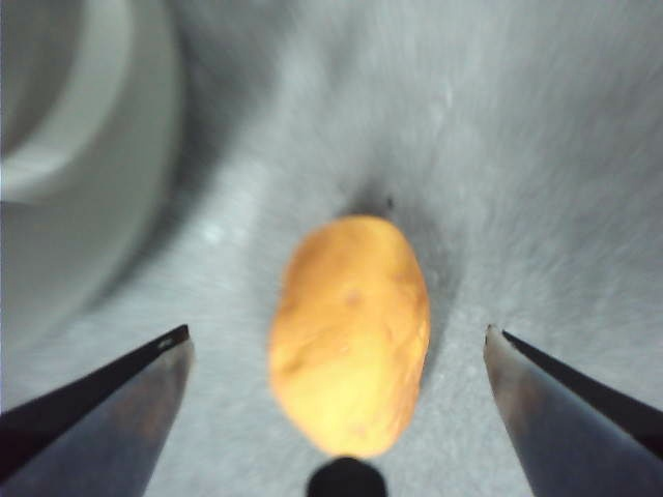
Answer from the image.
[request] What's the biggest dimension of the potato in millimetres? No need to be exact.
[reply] 92
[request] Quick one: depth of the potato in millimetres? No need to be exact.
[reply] 168
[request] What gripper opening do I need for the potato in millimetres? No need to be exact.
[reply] 60
